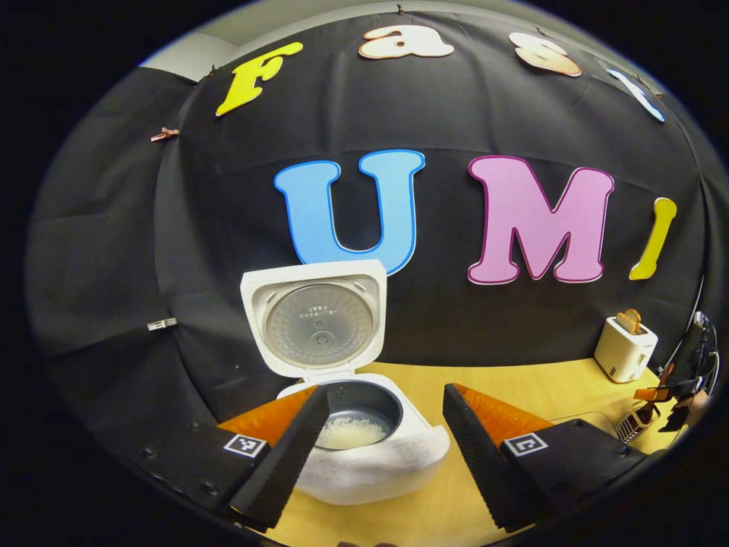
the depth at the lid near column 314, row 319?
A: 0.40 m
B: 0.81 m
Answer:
A
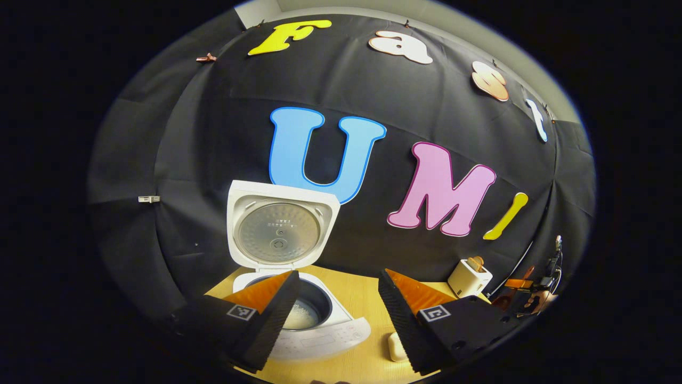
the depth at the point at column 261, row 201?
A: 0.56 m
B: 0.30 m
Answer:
B
